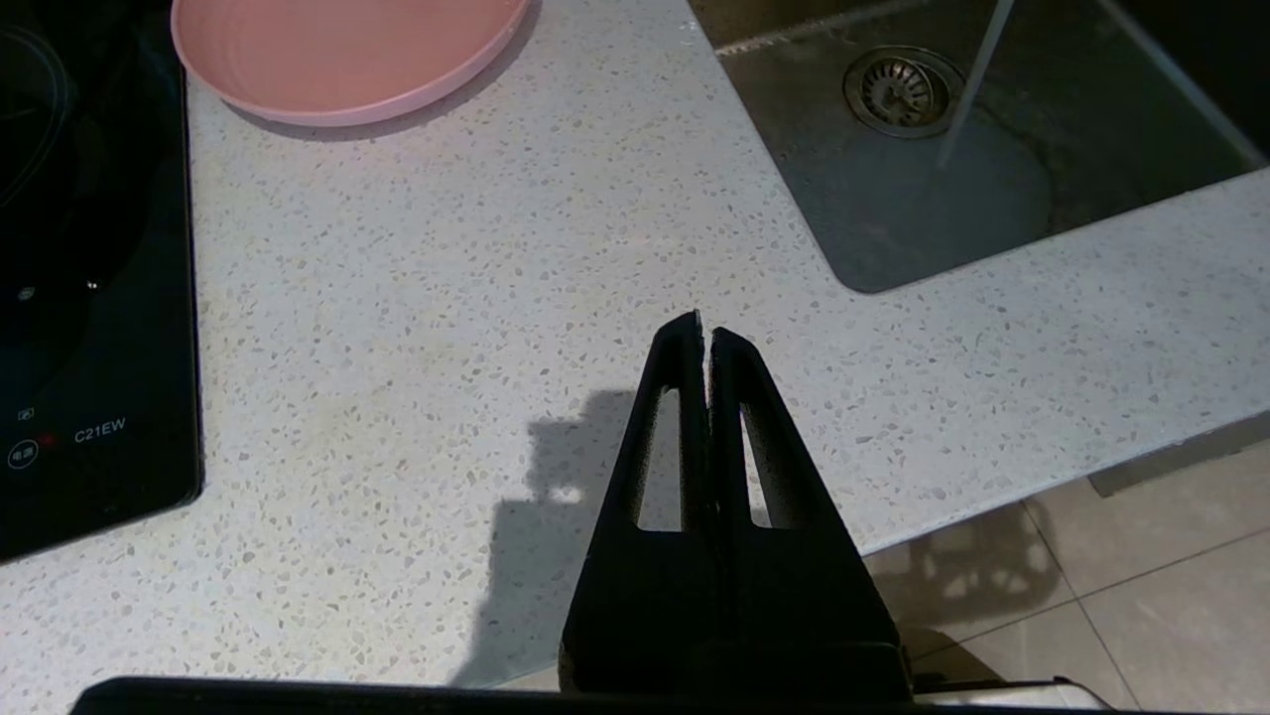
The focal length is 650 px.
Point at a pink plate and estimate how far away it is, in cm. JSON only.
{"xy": [342, 49], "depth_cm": 36.3}
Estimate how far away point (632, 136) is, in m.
0.333
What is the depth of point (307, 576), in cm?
25.5
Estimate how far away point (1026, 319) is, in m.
0.284
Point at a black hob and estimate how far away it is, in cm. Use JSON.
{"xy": [90, 248], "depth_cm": 31.2}
